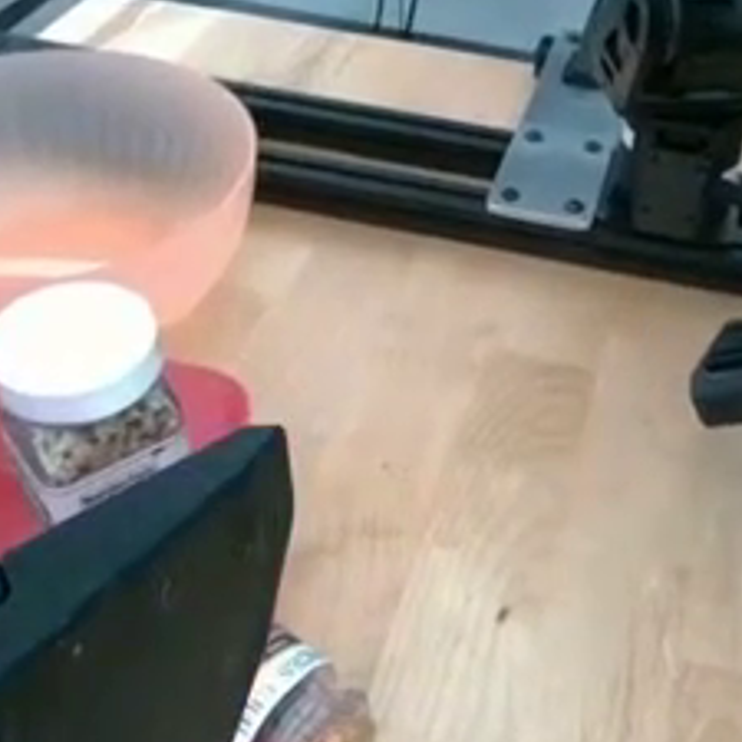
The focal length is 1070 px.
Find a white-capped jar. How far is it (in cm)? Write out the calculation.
Position in the image: (74, 354)
Opposite edges: (0, 419), (164, 371)
Size in pixels = sqrt((164 - 0)**2 + (419 - 371)**2) = 171 px
True size ~ 4.3 cm
Depth = focal length * true size / size in pixels = 1070 * 4.3 / 171 = 26.9 cm
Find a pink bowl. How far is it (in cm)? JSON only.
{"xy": [37, 169], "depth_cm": 48.5}
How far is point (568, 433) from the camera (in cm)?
41.8
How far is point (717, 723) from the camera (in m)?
0.330
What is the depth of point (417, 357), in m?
0.445
